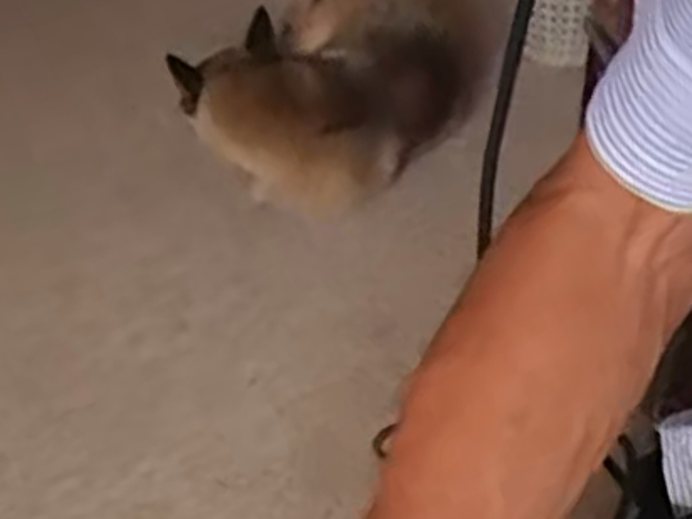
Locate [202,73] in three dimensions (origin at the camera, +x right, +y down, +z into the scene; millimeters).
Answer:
(-186, -242, 1432)

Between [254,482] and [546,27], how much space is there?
0.80 meters

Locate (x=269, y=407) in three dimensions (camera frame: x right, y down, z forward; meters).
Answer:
(-0.090, 0.176, 1.246)

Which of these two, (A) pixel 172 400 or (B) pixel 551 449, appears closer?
(B) pixel 551 449

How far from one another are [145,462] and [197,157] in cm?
66.0

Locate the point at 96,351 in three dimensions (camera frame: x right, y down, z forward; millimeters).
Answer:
(-304, 115, 1305)

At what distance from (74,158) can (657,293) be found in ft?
4.58

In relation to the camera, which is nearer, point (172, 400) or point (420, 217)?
point (172, 400)

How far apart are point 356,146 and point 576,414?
110.4cm

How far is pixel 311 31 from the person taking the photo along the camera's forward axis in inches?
61.67

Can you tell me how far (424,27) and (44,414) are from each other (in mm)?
738

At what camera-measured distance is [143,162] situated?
170.4cm

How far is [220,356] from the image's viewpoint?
129.3 cm

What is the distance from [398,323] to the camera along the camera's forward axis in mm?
1288

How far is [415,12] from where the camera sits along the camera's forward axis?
151.2 cm

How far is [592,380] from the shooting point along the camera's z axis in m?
0.35

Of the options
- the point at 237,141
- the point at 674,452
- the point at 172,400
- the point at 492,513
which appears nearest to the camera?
the point at 492,513

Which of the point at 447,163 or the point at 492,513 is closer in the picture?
the point at 492,513

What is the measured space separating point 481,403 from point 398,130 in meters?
1.15

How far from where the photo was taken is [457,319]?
359mm

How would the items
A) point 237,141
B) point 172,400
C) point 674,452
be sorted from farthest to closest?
point 237,141, point 172,400, point 674,452

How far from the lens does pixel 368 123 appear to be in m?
1.44

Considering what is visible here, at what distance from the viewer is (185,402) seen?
4.112ft
